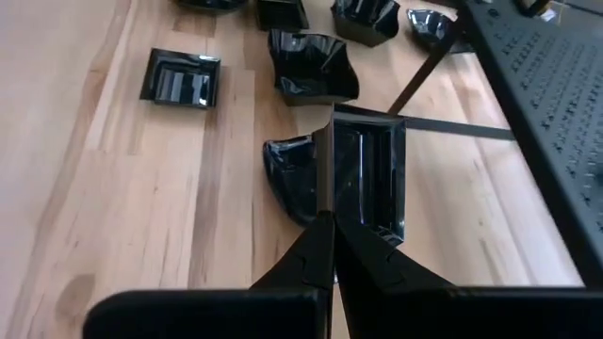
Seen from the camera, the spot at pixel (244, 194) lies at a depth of two hundred fifty-two millimetres.
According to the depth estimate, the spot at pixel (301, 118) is three hundred nine millimetres from the camera.
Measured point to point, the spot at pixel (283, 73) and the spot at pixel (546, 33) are two hundred twenty-four millimetres apart.
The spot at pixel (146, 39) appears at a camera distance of three hundred one millimetres.
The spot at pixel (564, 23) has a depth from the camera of two hundred fifty-seven millimetres.
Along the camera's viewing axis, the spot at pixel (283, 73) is three hundred six millimetres out.
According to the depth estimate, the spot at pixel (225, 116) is two hundred eighty-four millimetres from the camera.
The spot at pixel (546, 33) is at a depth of two hundred thirty-eight millimetres.
